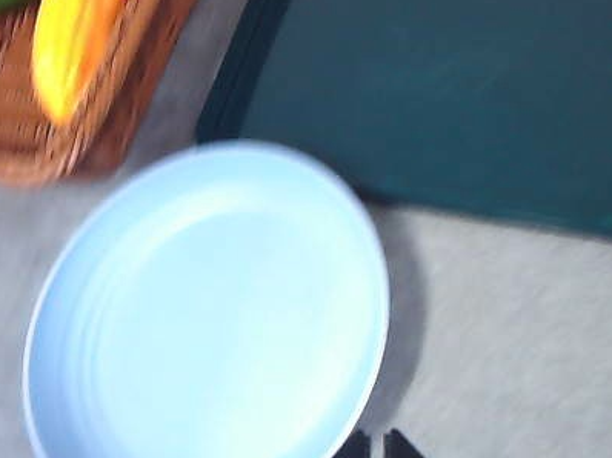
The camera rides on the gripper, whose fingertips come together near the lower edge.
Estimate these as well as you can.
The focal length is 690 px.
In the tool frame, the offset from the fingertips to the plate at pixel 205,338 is 9 centimetres left, 8 centimetres down and 22 centimetres forward.
